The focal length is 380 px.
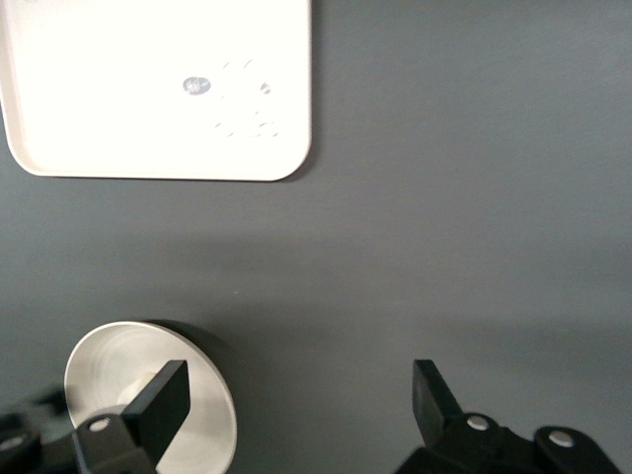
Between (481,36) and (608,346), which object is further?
(608,346)

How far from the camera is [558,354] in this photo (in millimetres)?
313

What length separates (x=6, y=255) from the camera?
0.418 m

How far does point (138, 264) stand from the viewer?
15.11 inches

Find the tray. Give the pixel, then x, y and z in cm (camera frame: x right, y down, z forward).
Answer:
(159, 89), at (-14.1, -13.2, 33.5)

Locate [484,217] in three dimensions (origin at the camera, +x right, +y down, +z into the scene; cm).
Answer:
(13.2, -1.7, 30.3)

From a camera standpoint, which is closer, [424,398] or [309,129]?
[424,398]

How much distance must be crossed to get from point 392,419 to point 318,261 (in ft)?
0.547

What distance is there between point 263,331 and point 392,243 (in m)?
0.151

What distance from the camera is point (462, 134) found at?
293mm

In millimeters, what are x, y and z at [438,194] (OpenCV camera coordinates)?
(97, -36, 307)

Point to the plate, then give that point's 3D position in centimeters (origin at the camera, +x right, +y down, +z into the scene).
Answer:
[110,360], at (-22.3, 13.1, 40.5)

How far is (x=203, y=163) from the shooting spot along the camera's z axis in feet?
1.121

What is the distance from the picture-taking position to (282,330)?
14.35 inches

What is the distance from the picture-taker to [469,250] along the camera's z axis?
0.311 meters

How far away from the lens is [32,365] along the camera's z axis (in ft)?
1.466

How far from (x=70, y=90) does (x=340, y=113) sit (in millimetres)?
256

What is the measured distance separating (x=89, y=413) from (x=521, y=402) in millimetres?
433

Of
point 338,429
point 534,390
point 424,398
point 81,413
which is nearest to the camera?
point 424,398
